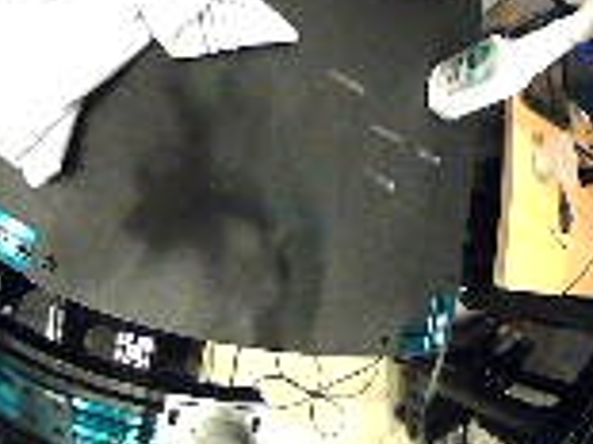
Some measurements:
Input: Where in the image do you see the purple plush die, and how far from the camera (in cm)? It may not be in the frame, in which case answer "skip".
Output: skip
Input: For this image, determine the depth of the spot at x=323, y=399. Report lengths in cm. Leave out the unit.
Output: 121.1
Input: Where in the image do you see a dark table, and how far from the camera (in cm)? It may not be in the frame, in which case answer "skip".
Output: x=273, y=200, 30.0 centimeters
